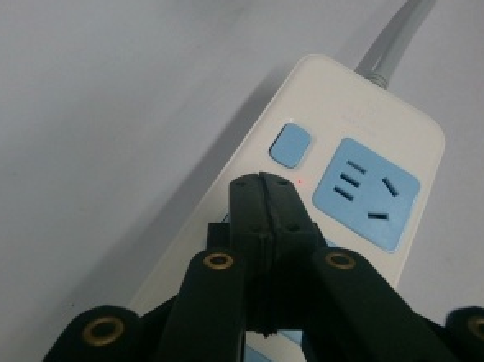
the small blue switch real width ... 0.5 inches
